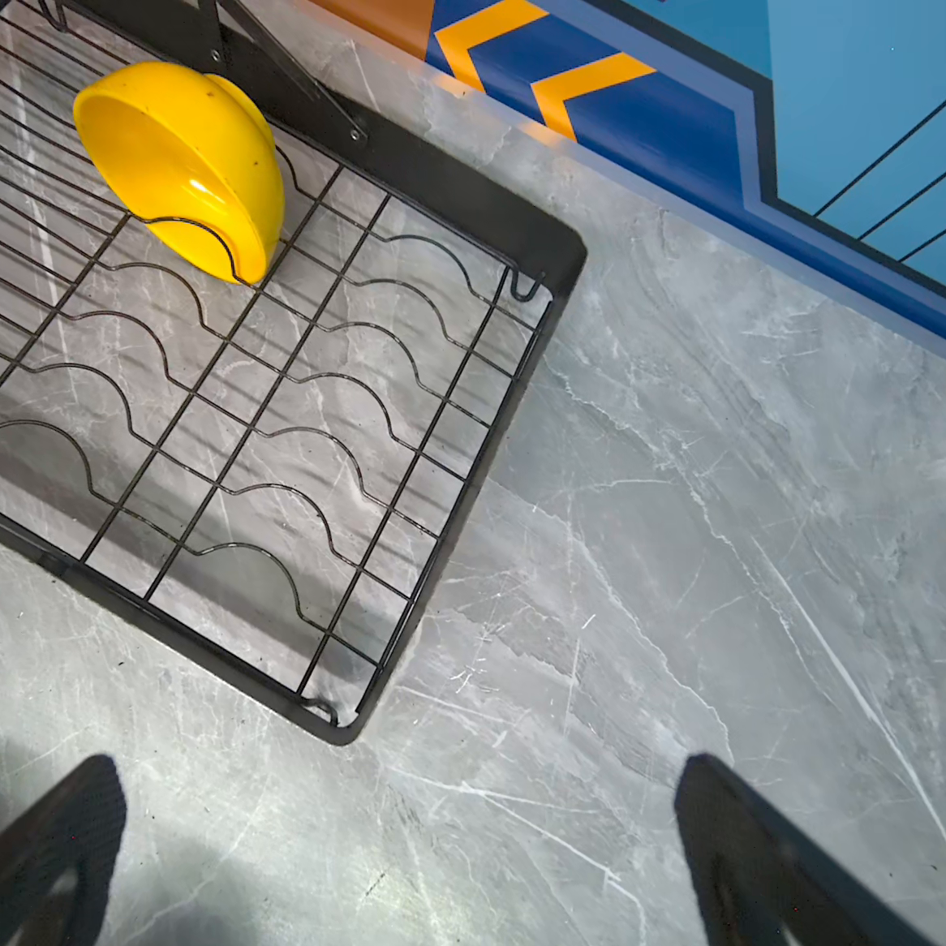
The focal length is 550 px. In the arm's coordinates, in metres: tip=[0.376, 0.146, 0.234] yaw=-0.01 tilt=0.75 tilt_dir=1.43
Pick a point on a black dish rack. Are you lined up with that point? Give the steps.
Black dish rack: at (225, 448)
Where the gripper would land if lowered vertically: (354, 681)
Offset right in the image ≈ -0.077 m
Offset up in the image ≈ 0.122 m
Image right, in the arm's axes = (cos(yaw), sin(yaw)) = (cos(-0.01), sin(-0.01)) = (1.000, -0.010)
Image up, in the arm's axes = (-sin(yaw), cos(yaw)) = (0.010, 1.000)
Move = offset right × image right + offset up × image up = -0.077 × (1.000, -0.010) + 0.122 × (0.010, 1.000) = (-0.076, 0.123) m
Target = tip + move = (0.376, 0.146) + (-0.076, 0.123) = (0.300, 0.269) m
Distance to move = √((-0.076)² + 0.123²) = 0.145 m
Lined up (within 0.02 m)? 0.145 ≥ 0.02, so no
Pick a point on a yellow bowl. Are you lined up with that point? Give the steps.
Yellow bowl: at (176, 133)
Where the gripper would land if lowered vertically: (354, 681)
Offset right in the image ≈ -0.086 m
Offset up in the image ≈ 0.225 m
Image right, in the arm's axes = (cos(yaw), sin(yaw)) = (cos(-0.01), sin(-0.01)) = (1.000, -0.010)
Image up, in the arm's axes = (-sin(yaw), cos(yaw)) = (0.010, 1.000)
Move = offset right × image right + offset up × image up = -0.086 × (1.000, -0.010) + 0.225 × (0.010, 1.000) = (-0.084, 0.226) m
Target = tip + move = (0.376, 0.146) + (-0.084, 0.226) = (0.292, 0.372) m
Distance to move = √((-0.084)² + 0.226²) = 0.241 m
Lined up (within 0.02 m)? 0.241 ≥ 0.02, so no
